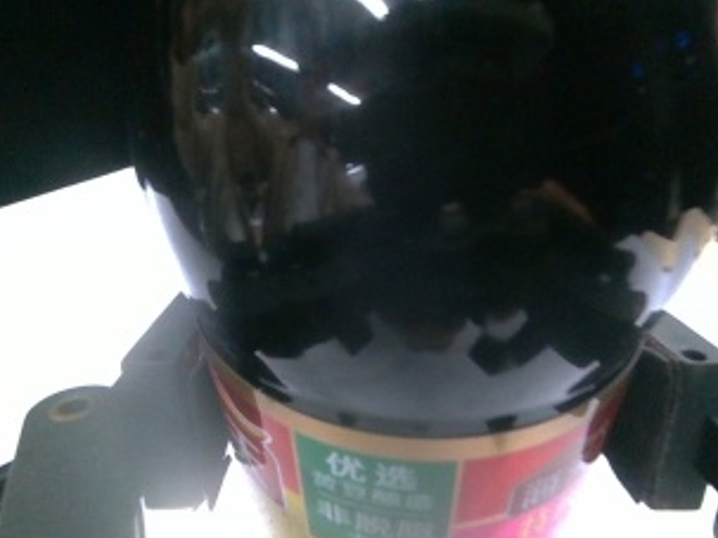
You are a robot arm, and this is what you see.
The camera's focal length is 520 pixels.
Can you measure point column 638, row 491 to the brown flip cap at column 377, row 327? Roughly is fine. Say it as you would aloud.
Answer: not found
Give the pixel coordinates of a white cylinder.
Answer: not in frame
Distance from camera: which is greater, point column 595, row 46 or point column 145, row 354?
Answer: point column 145, row 354
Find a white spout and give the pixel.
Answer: no white spout in view
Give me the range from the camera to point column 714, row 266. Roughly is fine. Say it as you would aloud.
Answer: thirteen inches
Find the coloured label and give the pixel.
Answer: column 375, row 491
